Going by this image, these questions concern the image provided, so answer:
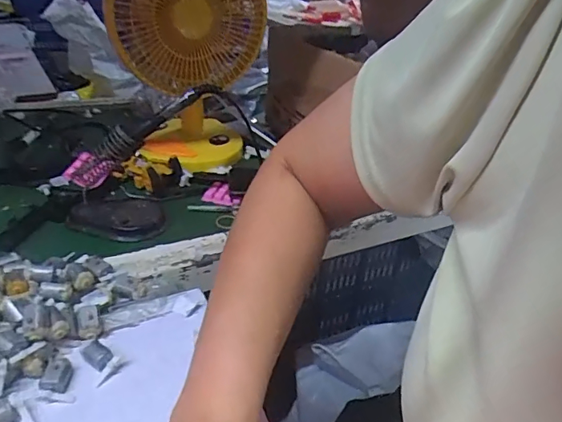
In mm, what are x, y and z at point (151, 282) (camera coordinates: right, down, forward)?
(-135, 74, 492)

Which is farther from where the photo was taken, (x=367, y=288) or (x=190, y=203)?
(x=367, y=288)

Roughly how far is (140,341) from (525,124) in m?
0.364

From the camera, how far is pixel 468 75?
22.7cm

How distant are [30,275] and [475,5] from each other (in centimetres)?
41.7

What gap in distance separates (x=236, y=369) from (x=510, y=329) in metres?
0.156

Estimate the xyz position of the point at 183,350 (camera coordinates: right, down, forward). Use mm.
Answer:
(-89, 127, 431)

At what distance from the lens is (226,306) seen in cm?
32.3

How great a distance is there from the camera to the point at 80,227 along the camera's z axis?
57.1 centimetres

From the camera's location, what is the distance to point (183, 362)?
42.0 cm

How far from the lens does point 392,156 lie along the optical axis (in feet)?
0.884

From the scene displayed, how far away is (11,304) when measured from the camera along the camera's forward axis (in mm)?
404

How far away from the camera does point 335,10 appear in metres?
2.044

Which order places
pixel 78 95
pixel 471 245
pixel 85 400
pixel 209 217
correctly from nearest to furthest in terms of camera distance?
pixel 471 245
pixel 85 400
pixel 209 217
pixel 78 95

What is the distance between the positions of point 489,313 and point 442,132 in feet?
0.311

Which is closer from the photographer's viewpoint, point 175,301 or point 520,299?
point 520,299

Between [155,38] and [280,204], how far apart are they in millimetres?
370

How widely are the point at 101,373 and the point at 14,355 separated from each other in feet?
0.224

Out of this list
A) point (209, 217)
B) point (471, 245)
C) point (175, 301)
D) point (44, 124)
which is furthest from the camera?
point (44, 124)

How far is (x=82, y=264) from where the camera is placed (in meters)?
0.474

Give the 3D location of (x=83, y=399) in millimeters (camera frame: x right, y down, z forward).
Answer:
(-158, 151, 380)

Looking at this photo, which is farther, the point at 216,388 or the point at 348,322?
the point at 348,322

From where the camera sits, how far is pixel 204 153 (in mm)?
754
